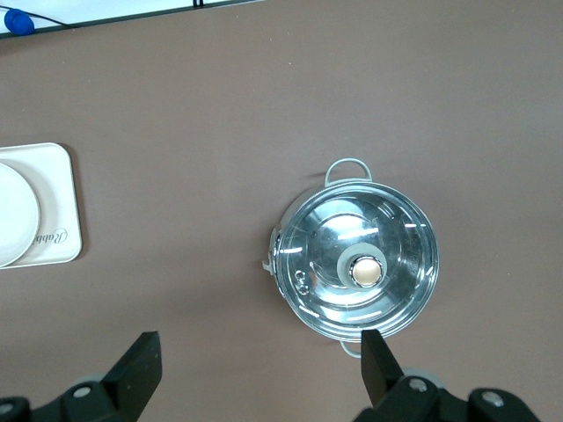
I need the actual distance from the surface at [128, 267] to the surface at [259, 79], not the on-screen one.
424 millimeters

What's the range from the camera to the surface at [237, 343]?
642 millimeters

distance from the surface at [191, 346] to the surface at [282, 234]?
303 millimeters

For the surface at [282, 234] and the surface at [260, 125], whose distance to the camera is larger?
The surface at [260, 125]

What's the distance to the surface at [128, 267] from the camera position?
633 millimeters

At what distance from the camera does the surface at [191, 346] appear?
642 millimeters

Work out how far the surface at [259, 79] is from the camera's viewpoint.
616 millimeters

